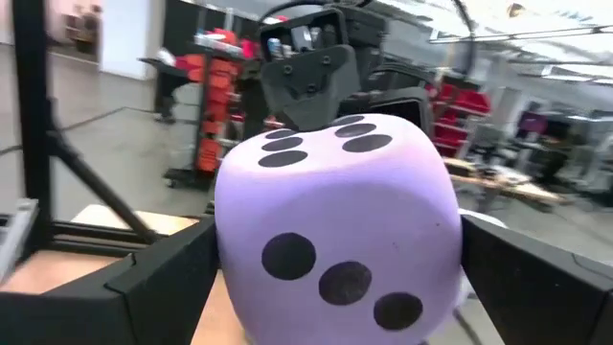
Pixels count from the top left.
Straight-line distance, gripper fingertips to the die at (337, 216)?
Around 0.7 in
